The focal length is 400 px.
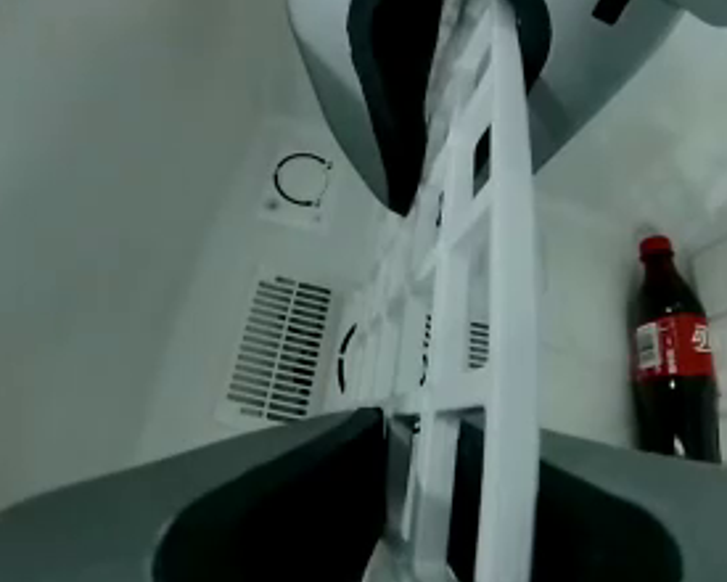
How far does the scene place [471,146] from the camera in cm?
9.9

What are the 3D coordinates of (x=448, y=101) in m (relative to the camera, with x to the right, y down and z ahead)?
(0.025, -0.057, 0.110)

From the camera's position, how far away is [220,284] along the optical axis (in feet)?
0.832

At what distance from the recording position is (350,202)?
288 millimetres

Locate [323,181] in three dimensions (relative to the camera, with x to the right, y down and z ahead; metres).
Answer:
(-0.031, -0.081, 0.289)

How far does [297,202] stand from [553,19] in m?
0.229

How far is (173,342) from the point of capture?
23.5 cm

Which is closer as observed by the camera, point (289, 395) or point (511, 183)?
point (511, 183)

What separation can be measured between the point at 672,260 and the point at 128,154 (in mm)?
389

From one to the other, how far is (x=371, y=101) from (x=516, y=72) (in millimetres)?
42

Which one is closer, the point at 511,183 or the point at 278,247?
the point at 511,183

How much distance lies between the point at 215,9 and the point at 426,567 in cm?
20.4

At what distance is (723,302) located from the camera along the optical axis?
25.2 cm

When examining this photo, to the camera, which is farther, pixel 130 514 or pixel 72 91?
pixel 72 91

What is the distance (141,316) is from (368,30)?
0.170 m

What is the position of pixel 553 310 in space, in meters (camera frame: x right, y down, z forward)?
(0.150, 0.019, 0.296)

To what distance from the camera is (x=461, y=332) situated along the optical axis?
0.096 metres

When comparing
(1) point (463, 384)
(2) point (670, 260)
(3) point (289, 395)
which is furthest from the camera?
(2) point (670, 260)

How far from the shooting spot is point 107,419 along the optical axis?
0.576ft

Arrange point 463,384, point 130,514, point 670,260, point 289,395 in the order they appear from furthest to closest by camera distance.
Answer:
point 670,260, point 289,395, point 463,384, point 130,514

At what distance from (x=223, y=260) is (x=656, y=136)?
0.325m

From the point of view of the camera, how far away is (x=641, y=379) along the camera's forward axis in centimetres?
27.3

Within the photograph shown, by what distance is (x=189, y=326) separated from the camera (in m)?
0.241
